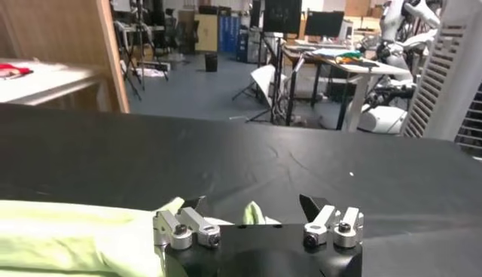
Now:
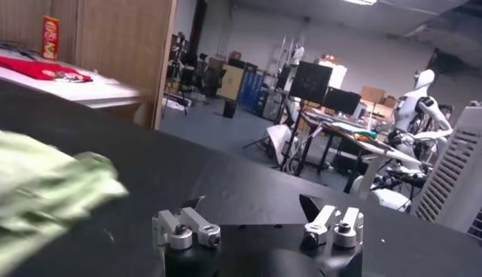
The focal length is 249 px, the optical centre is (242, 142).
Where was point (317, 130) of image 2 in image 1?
[299, 63]
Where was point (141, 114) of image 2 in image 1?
[103, 94]
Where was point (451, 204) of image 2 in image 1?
[440, 108]
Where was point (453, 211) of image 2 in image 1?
[442, 115]
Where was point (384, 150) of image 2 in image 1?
[369, 68]
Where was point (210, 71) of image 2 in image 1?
[181, 26]
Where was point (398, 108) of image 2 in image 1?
[383, 17]
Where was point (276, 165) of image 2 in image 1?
[267, 109]
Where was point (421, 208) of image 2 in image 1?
[412, 120]
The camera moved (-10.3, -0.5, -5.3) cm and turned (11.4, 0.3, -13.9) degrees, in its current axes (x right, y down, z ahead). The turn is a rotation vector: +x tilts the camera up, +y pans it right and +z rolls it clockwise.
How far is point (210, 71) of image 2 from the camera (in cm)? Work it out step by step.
Match in image 1: (181, 26)
Lens distortion: small
Corrected for the turn = (181, 26) rotated by (-11.4, -0.3, 13.9) degrees = (206, 71)
Shift in x = 206 − 210 = -4 px, too small to triangulate
Depth ≈ 670.2 cm
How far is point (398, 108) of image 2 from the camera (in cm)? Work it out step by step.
Match in image 1: (383, 17)
Lens distortion: small
Corrected for the turn = (383, 17) rotated by (-11.4, -0.3, 13.9) degrees = (391, 108)
Shift in x = 391 − 398 = -7 px, too small to triangulate
Depth ≈ 248.5 cm
